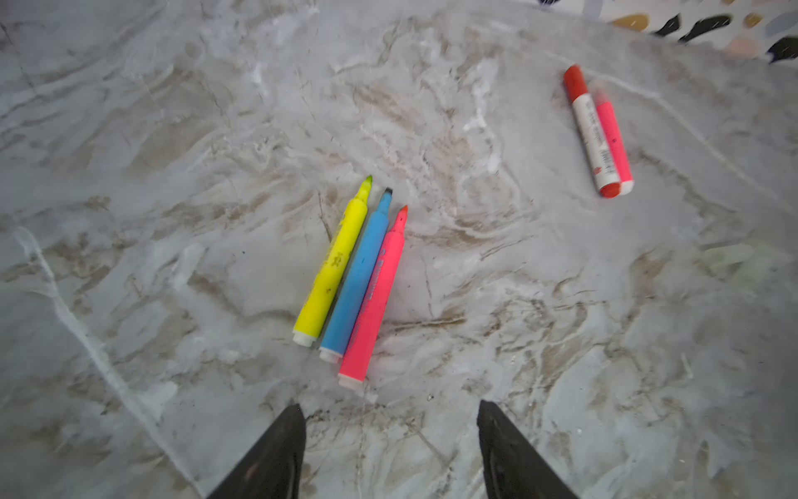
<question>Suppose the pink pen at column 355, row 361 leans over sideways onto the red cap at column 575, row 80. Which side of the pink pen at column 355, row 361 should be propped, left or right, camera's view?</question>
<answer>right</answer>
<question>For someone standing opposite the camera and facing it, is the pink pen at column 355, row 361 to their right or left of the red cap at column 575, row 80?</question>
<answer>right</answer>
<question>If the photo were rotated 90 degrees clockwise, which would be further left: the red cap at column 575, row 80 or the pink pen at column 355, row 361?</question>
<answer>the pink pen</answer>
